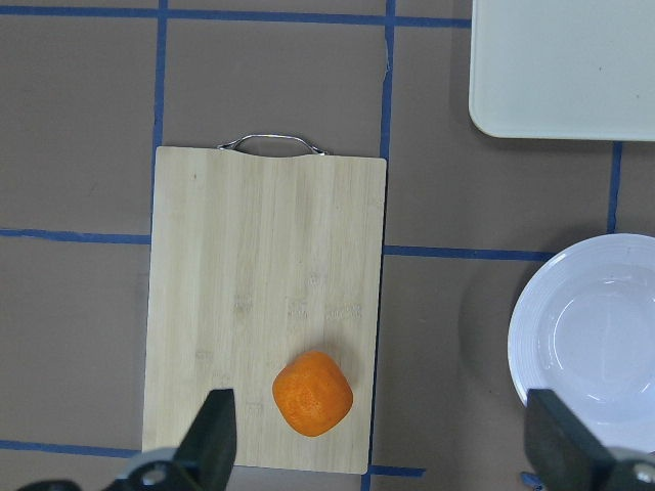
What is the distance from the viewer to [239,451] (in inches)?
19.73

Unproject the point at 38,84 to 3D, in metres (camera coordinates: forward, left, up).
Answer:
(0.508, 0.313, 0.175)

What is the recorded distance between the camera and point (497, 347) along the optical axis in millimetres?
504

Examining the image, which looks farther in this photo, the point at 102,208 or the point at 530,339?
the point at 102,208

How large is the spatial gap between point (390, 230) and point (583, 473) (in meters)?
0.40

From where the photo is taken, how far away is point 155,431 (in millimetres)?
504

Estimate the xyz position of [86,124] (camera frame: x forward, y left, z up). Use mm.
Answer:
(507, 261, 132)

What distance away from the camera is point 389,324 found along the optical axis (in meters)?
0.51

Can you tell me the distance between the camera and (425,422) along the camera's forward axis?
20.01 inches

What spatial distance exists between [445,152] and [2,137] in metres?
0.48

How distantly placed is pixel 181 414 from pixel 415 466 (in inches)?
10.06

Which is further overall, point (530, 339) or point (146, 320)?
point (146, 320)

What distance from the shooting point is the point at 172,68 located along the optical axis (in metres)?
0.50

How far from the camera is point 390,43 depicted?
19.49 inches

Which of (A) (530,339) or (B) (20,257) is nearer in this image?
(A) (530,339)

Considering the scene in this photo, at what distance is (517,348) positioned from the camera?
1.547 ft

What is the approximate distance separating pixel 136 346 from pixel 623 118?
0.57 m

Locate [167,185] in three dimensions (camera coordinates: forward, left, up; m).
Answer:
(0.498, 0.171, 0.065)

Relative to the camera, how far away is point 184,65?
502 millimetres

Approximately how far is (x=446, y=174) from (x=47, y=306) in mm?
453

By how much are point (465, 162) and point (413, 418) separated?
27.8 cm
